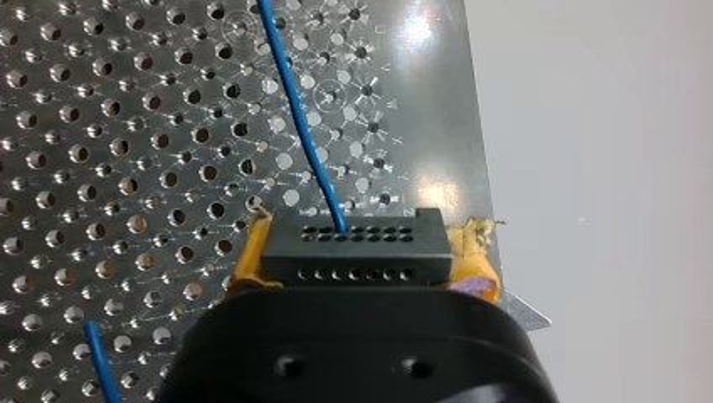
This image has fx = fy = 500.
lens-to-spot at (x=389, y=198) distance	0.28 m
depth separation the spot at (x=169, y=34) to the spot at (x=555, y=121)	0.05 m
the spot at (x=89, y=113) distance from lens	0.26 m
the spot at (x=466, y=44) depth	0.28 m
the spot at (x=175, y=240) camera distance	0.27 m
distance from camera to the spot at (x=185, y=224)	0.27 m
dist the spot at (x=555, y=121) to the spot at (x=389, y=198)	0.12 m
